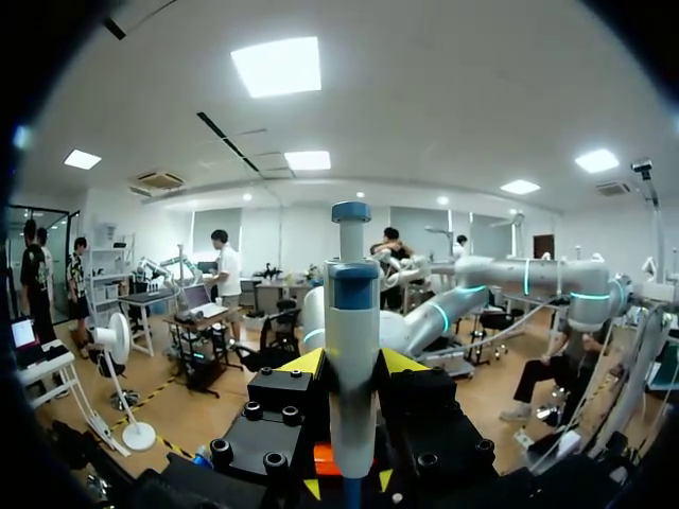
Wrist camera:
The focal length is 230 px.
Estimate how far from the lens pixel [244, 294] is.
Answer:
Depth: 4.846 metres.
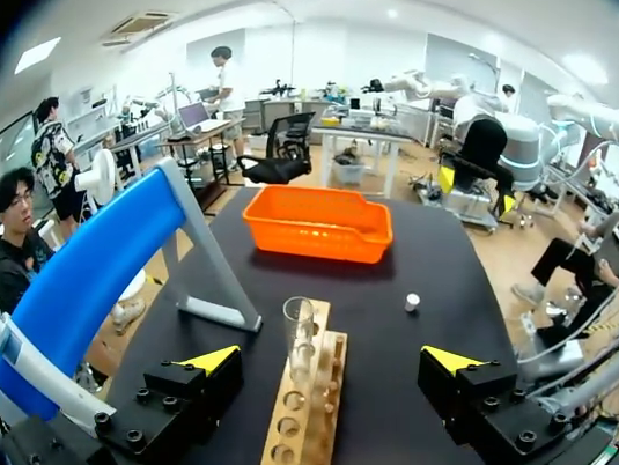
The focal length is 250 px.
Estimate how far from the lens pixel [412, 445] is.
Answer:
Depth: 0.204 metres.
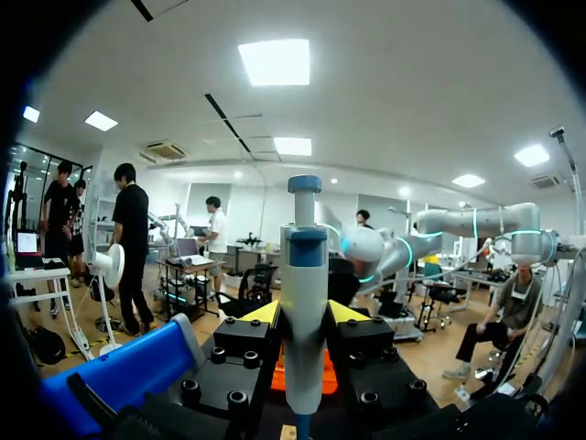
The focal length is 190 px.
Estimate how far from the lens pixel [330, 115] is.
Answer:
Depth: 2.104 metres.
